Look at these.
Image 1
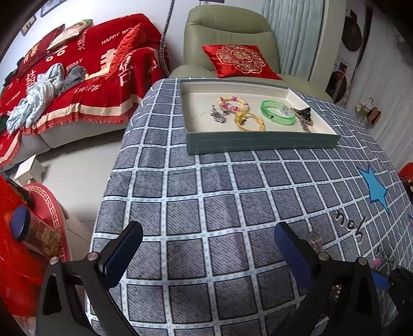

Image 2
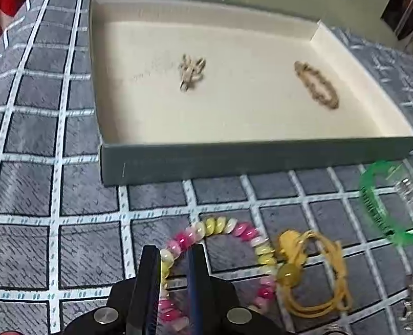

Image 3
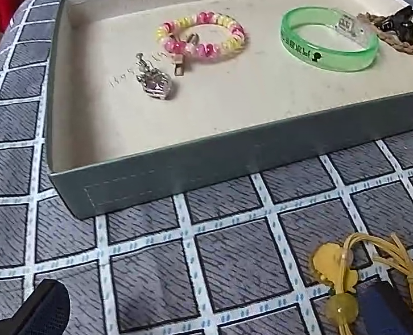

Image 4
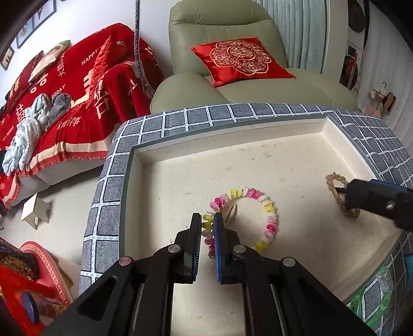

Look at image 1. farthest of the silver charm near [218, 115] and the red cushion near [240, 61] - The red cushion.
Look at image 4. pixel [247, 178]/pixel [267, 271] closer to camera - Pixel [267, 271].
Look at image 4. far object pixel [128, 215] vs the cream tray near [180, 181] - The cream tray near [180, 181].
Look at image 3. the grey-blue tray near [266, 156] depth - 16.6 centimeters.
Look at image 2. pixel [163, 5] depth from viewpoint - 30.0 centimeters.
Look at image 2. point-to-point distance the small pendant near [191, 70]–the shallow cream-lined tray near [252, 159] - 11.0 centimeters.
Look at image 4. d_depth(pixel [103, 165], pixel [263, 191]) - 5.1 centimeters.
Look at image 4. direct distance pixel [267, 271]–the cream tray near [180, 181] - 13.3 centimeters.
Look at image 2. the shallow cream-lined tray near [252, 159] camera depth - 19.5 centimeters.
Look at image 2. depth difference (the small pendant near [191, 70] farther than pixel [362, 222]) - 4.9 centimeters.
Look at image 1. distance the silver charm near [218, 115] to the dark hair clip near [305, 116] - 20.4 centimeters.
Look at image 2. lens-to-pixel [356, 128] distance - 28.4 centimeters.
